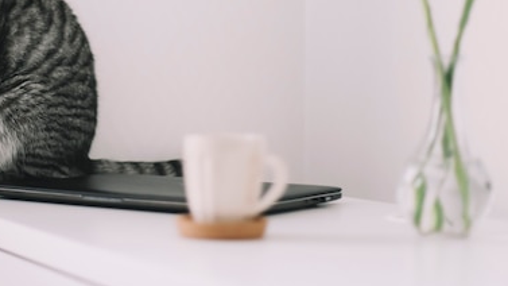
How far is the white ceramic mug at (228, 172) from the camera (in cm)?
97.8
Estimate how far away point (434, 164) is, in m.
1.004
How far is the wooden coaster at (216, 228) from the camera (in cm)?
100.9
